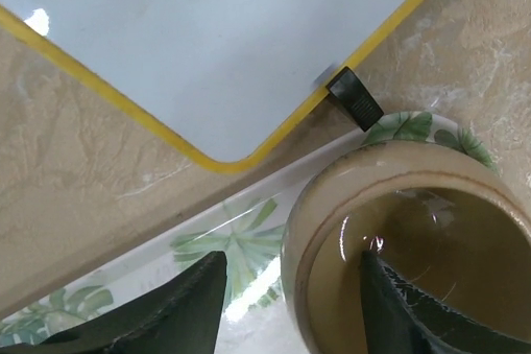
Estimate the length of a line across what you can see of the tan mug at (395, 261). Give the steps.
Physical size ≈ 8.3 cm
Edge pixels: (287, 299), (528, 217)
Size in the image = √((528 − 287)² + (299 − 217)²) = 255 px
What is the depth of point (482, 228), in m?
0.16
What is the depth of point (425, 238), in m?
0.20
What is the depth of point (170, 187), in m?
0.23
